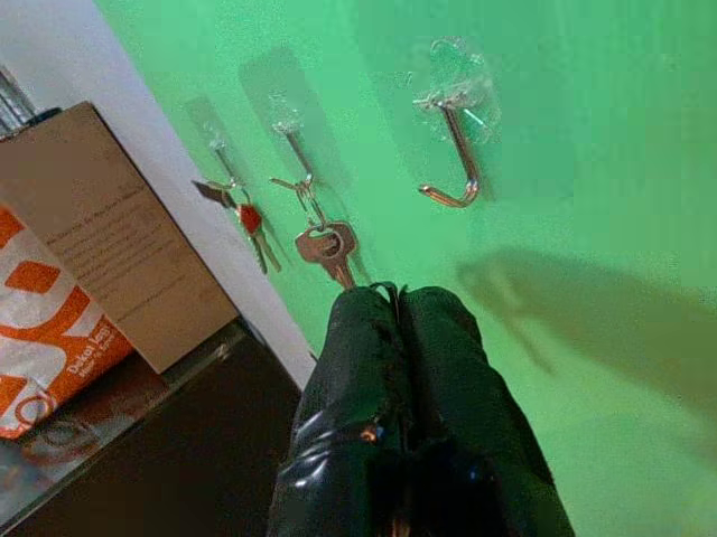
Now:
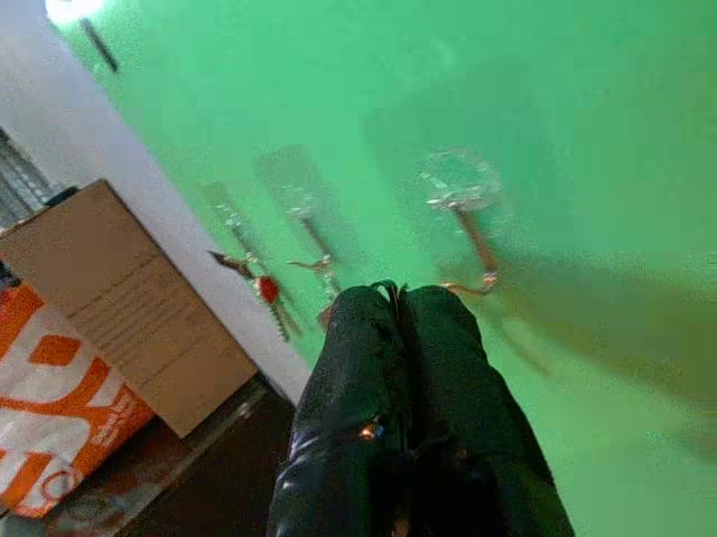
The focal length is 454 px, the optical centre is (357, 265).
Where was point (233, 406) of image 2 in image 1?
[211, 347]
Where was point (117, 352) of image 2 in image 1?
[96, 284]
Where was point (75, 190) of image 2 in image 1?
[58, 111]
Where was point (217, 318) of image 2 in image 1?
[200, 258]
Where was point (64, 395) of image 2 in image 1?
[41, 322]
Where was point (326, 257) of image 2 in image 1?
[309, 177]
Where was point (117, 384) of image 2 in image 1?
[95, 315]
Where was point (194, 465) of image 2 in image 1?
[168, 400]
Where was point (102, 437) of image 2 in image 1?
[79, 367]
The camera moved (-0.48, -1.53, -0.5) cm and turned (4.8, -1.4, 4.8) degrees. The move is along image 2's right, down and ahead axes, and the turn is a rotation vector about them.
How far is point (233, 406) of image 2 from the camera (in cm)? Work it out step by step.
In image 1: (211, 347)
Lens distortion: small
Corrected for the turn = (211, 347) rotated by (-4.8, 1.4, -4.8) degrees = (229, 398)
Shift in y = 398 - 406 = -8 px, too small to triangulate
Estimated depth ≈ 73.3 cm
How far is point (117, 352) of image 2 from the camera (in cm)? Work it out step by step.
In image 1: (96, 284)
Lens distortion: small
Corrected for the turn = (96, 284) rotated by (-4.8, 1.4, -4.8) degrees = (112, 343)
Shift in y = 343 - 352 = -9 px, too small to triangulate
Estimated depth ≈ 68.3 cm
